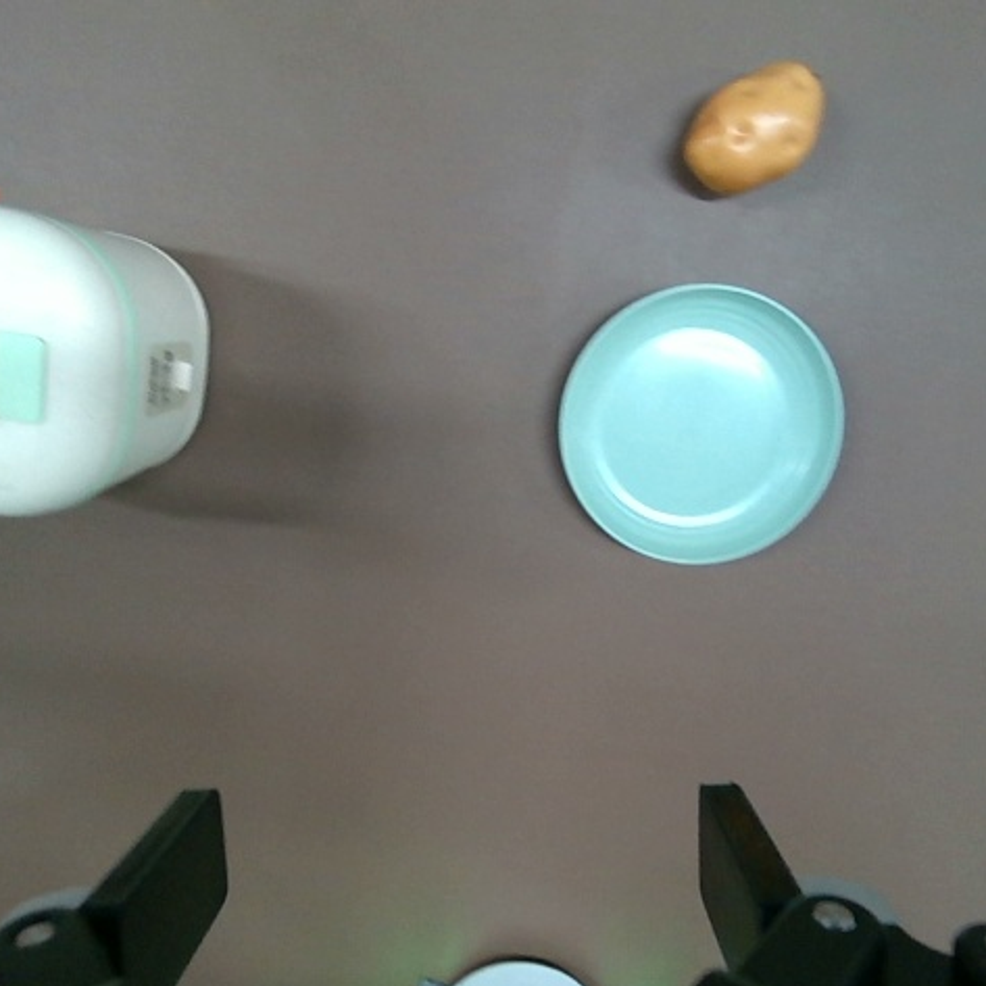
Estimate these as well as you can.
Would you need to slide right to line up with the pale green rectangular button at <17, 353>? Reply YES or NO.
NO
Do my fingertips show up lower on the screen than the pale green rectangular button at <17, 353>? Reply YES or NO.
YES
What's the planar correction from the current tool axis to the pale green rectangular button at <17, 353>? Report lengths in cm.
left: 24.3, up: 9.6
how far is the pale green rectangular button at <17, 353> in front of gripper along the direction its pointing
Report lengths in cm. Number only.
25.7
